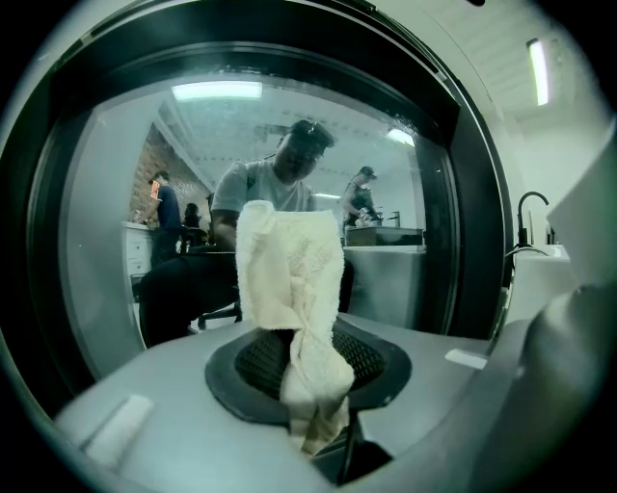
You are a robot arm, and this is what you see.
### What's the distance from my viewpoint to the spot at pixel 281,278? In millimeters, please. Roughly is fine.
Around 98 mm.

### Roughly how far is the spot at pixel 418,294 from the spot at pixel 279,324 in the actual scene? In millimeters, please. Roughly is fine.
Around 600 mm.

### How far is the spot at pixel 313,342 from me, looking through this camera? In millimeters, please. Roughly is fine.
Around 85 mm.

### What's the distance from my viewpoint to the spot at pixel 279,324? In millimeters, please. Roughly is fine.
Around 87 mm.

